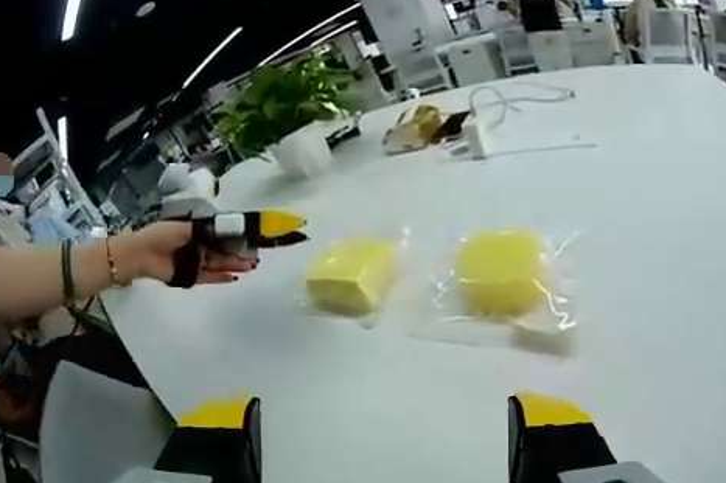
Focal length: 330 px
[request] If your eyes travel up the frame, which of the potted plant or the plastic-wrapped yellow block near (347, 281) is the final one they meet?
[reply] the potted plant
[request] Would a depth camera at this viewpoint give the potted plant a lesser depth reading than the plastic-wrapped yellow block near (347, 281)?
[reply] no
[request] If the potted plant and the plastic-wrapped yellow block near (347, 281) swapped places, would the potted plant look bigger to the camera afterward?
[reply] yes
